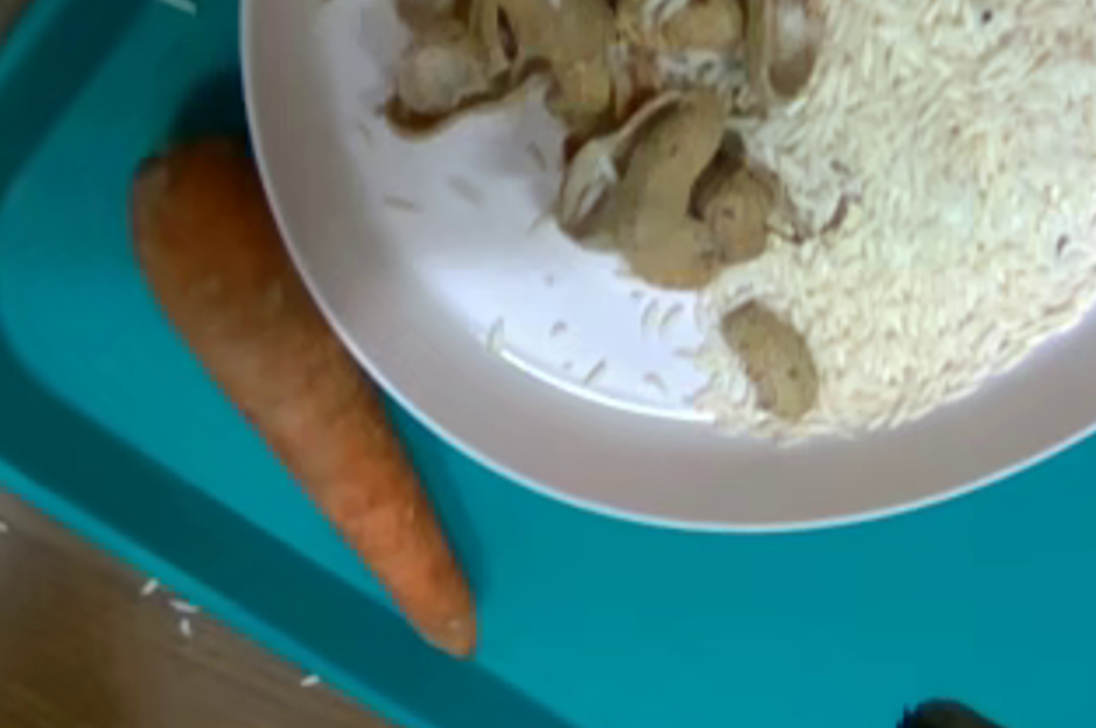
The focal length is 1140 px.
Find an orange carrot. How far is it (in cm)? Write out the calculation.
Pixel: (208, 239)
Edge pixels: (261, 432), (363, 377)
Span in pixels = sqrt((363 - 261)**2 + (432 - 377)**2) = 116 px
Actual span ~ 2.0 cm
Distance from the camera = focal length * actual span / span in pixels = 1140 * 2.0 / 116 = 19.7 cm
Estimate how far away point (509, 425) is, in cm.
21.4
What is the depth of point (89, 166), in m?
0.202
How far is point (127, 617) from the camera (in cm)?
26.0
